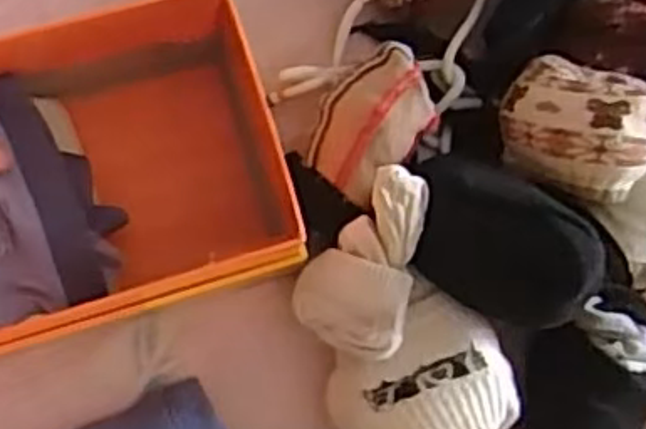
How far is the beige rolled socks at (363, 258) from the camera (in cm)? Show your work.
Endpoints: (388, 166), (348, 359)
True size ≈ 9.9 cm
Size in pixels = √((388 - 348)² + (359 - 166)²) = 197 px
Focal length ≈ 940 px
Depth = focal length × true size / size in pixels = 940 × 9.9 / 197 = 47.2 cm
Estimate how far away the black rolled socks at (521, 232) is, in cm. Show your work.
Endpoints: (417, 170), (604, 285)
True size ≈ 11.0 cm
Size in pixels = √((604 - 417)² + (285 - 170)²) = 220 px
Depth = focal length × true size / size in pixels = 940 × 11.0 / 220 = 47.0 cm
